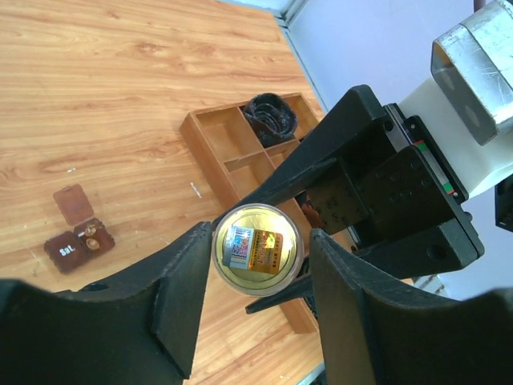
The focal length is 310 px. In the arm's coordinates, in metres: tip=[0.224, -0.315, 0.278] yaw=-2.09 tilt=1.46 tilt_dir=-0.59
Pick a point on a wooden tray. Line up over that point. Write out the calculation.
Wooden tray: at (236, 164)
Spot straight below the gripper: (259, 234)
Error right in the image: about 0.086 m (measured parallel to the ground, though from here the point appears left of the landing spot)
Error up in the image: about 0.224 m
Image right, in the arm's axes = (cos(yaw), sin(yaw)) = (cos(-2.09), sin(-2.09)) = (-0.496, -0.868)
Image up, in the arm's axes = (-sin(yaw), cos(yaw)) = (0.868, -0.496)
Move = error right * image right + error up * image up = 0.086 * (-0.496, -0.868) + 0.224 * (0.868, -0.496) = (0.152, -0.186) m
Goal = tip + move = (0.224, -0.315) + (0.152, -0.186) = (0.376, -0.501) m
Distance to move = sqrt(0.152^2 + (-0.186)^2) = 0.240 m
Lined up before moving (within 0.02 m)? 0.240 >= 0.02, so no
